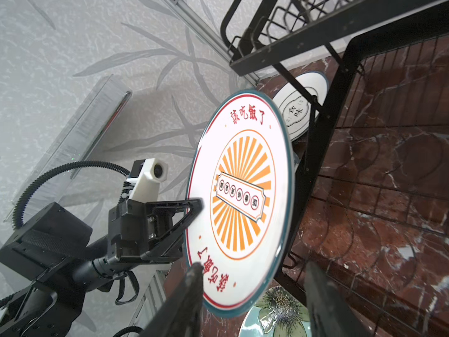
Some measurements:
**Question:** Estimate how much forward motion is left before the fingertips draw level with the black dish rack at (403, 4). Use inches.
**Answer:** 2.8 in

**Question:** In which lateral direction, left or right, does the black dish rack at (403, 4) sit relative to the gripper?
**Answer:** Right

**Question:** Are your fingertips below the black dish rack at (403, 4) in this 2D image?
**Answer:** Yes

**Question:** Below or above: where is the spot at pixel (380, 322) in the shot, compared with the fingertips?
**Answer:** Below

